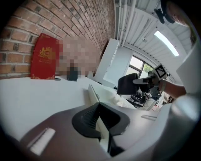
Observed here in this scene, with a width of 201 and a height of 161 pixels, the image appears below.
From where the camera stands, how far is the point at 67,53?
1.216 ft

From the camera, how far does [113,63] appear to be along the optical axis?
7.759ft

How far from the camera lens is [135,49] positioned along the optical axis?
6.474 ft

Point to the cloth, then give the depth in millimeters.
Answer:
[127,84], 257 millimeters

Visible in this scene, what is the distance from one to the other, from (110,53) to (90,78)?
0.85m

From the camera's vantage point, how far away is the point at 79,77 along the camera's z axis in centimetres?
60.7

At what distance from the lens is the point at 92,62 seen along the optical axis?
97.9 cm

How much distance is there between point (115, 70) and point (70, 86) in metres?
2.40

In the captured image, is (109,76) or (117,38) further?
(109,76)

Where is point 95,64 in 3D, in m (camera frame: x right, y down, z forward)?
(-0.090, -0.408, 1.186)

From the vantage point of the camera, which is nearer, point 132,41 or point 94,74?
point 94,74

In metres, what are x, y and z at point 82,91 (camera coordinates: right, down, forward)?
(-0.125, 0.084, 0.327)

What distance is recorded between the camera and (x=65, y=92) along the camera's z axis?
0.782ft

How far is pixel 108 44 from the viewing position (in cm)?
112.3

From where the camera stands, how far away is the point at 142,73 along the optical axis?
7.701ft

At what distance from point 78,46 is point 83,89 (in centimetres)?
47.5

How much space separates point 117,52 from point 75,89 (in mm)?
2721

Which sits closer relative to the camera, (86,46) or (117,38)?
(86,46)
